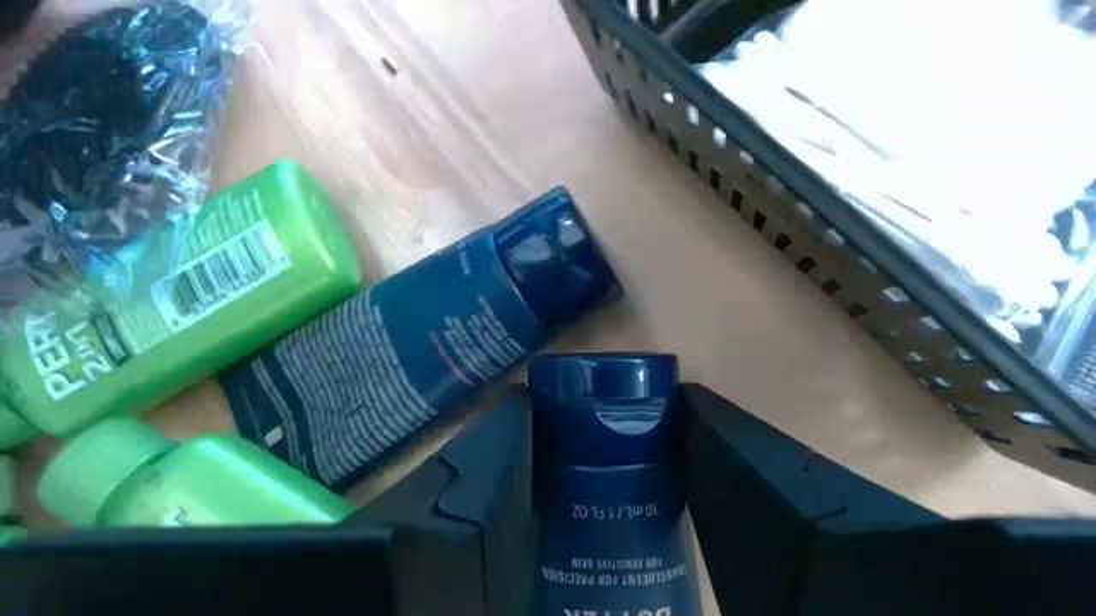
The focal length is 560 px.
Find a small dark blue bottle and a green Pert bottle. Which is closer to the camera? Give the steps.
Small dark blue bottle: at (613, 555), depth: about 8.6 cm
Green Pert bottle: at (127, 478), depth: about 11.1 cm
Depths: 8.6 < 11.1
Answer: small dark blue bottle
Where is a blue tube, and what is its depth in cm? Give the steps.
Position in the image: (382, 367)
Endpoints: (385, 280), (460, 407)
Span in pixels = sqrt((460 - 385)^2 + (407 - 280)^2) = 147 px
True span: about 3.3 cm
Distance from the camera = focal length * true span / span in pixels = 560 * 3.3 / 147 = 12.6 cm
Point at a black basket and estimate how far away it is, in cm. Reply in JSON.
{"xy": [644, 36], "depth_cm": 10.5}
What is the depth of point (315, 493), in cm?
11.4
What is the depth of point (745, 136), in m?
0.100
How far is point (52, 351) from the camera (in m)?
0.124
